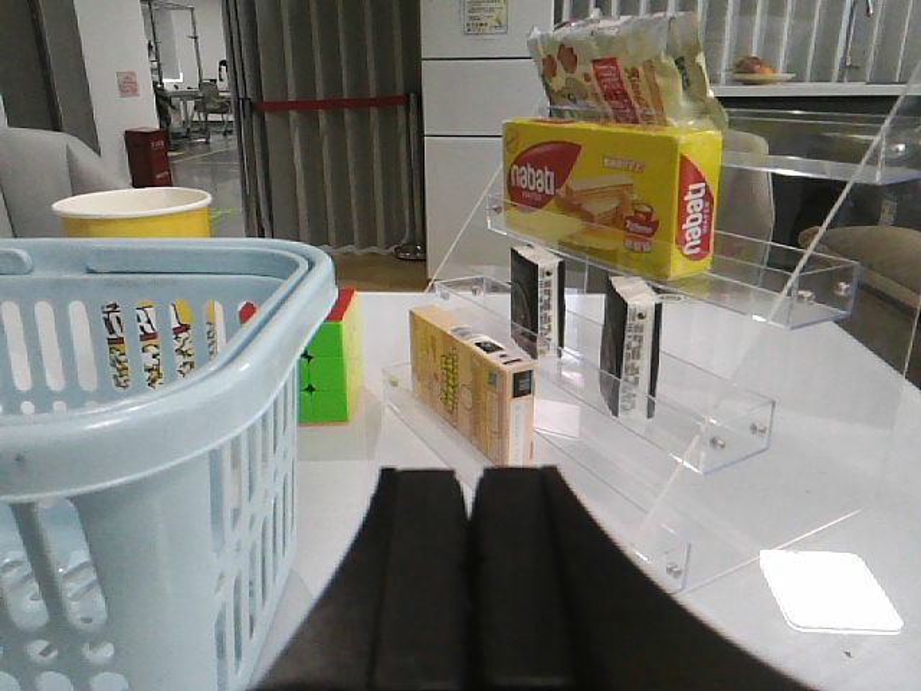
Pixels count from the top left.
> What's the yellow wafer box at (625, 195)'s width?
0.092 m
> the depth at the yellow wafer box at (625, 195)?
0.471 m
